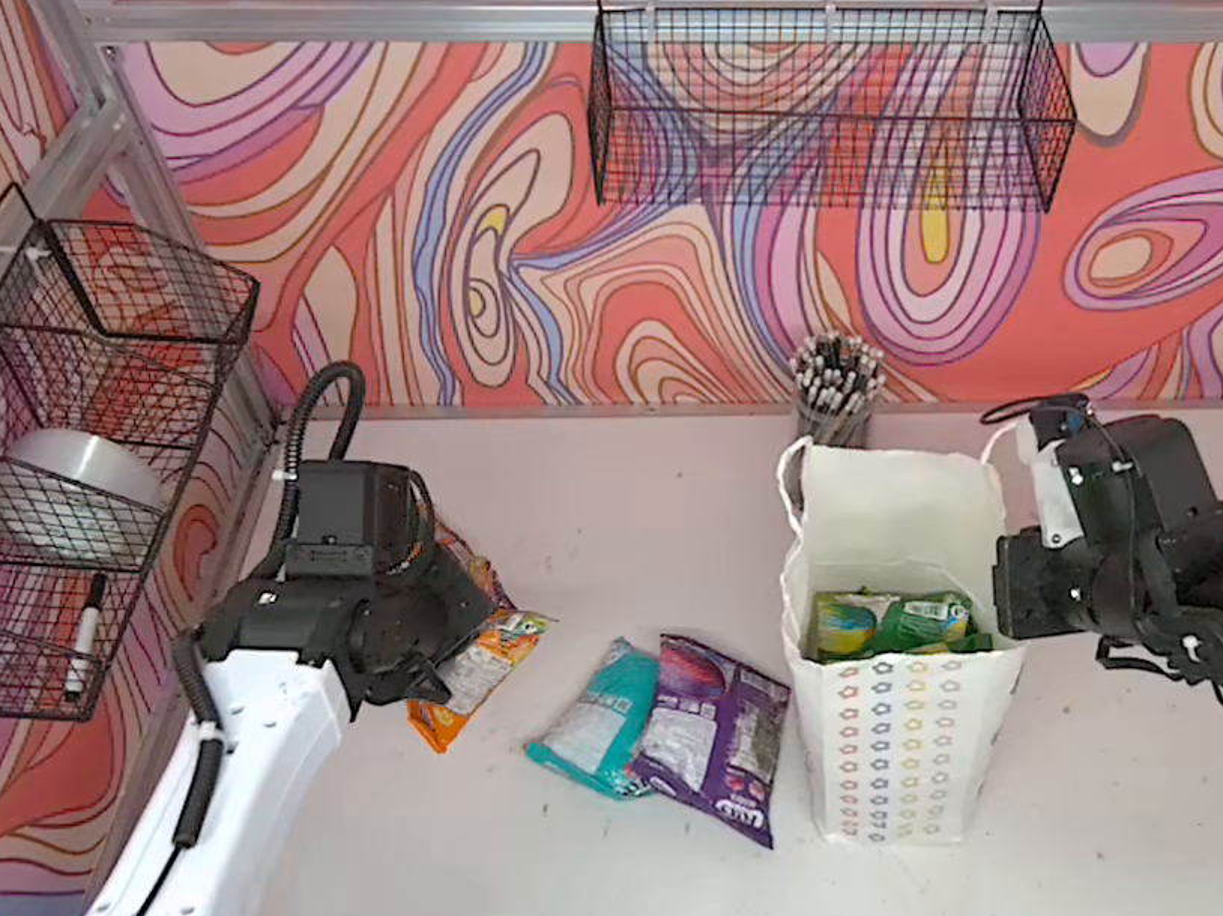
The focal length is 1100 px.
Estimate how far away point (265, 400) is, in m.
1.238
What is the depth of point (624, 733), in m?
0.932
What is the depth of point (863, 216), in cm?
111.1
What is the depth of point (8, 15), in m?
0.854
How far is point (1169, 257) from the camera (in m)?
1.146
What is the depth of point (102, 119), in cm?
94.4
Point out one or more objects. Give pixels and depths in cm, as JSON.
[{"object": "teal snack packet", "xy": [601, 742], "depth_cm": 93.1}, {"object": "purple snack packet", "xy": [714, 724], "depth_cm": 92.3}, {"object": "silver tape roll", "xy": [62, 493], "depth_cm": 71.1}]
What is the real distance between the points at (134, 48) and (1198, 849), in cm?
113.3
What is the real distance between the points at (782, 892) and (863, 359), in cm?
47.8
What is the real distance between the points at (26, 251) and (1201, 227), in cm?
104.8
